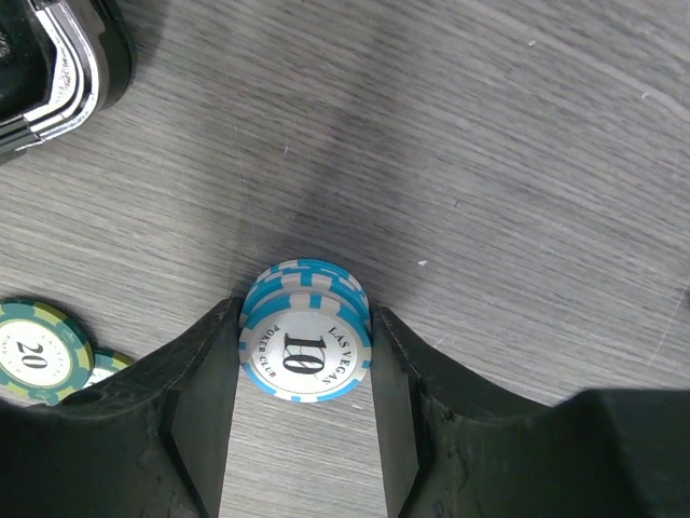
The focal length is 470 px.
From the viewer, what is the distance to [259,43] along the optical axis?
111 mm

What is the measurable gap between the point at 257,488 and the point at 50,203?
0.464ft

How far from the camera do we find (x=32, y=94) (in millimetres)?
80

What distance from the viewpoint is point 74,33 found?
77 millimetres

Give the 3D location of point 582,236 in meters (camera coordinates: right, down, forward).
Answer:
(0.071, -0.007, 0.144)

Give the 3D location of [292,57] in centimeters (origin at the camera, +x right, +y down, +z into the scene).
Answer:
(-1.3, -4.9, 11.3)

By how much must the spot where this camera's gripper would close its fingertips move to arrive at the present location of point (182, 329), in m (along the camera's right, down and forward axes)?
(-0.041, 0.006, 0.003)

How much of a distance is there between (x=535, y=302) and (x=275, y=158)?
0.312 ft

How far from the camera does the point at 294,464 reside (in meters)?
0.190

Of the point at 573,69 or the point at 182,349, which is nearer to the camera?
the point at 182,349

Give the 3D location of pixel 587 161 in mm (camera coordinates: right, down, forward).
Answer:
(66, -27, 132)

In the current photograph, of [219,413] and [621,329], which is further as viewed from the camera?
[621,329]

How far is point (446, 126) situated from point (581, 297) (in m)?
0.075

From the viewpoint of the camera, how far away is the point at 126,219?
131mm

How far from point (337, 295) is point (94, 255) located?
75 millimetres

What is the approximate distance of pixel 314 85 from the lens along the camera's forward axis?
0.117 meters

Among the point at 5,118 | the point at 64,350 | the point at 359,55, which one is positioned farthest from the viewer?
the point at 64,350

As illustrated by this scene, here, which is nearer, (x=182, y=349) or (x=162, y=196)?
(x=182, y=349)

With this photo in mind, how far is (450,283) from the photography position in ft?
0.490

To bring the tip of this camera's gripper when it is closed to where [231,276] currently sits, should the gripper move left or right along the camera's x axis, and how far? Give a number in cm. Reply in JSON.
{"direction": "left", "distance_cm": 2.2}

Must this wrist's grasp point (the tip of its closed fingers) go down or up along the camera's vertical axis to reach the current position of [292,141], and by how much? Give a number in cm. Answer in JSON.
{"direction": "up", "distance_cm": 4.8}

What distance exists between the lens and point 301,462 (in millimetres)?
189

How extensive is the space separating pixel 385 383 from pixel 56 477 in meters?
0.058

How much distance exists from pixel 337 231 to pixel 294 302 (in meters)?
0.026

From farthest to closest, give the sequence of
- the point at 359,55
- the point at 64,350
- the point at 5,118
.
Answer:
the point at 64,350
the point at 359,55
the point at 5,118

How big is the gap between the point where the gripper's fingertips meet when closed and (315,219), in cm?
3.2

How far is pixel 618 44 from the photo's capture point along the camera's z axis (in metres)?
0.118
